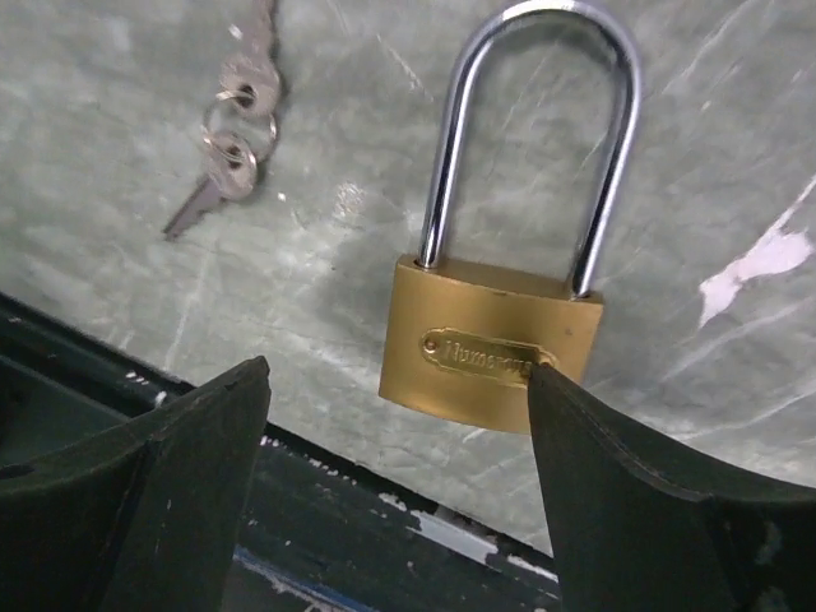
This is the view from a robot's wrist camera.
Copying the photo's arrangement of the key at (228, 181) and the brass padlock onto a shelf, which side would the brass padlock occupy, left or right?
Right.
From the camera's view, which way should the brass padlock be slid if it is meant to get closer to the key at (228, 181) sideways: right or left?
Left.
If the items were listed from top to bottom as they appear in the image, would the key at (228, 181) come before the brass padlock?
Yes.
